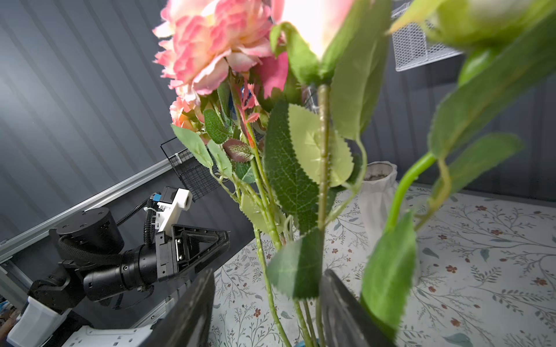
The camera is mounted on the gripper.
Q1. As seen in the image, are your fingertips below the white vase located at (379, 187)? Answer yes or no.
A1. Yes

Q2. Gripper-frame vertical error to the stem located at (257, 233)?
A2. 2.2 in down

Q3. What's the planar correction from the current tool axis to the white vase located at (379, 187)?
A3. 7.4 in right, 3.3 in down

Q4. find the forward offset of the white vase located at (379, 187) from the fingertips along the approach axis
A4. 8.4 in

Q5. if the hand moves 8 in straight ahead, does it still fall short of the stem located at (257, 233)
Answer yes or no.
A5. No

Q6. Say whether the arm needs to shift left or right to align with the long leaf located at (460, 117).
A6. Right

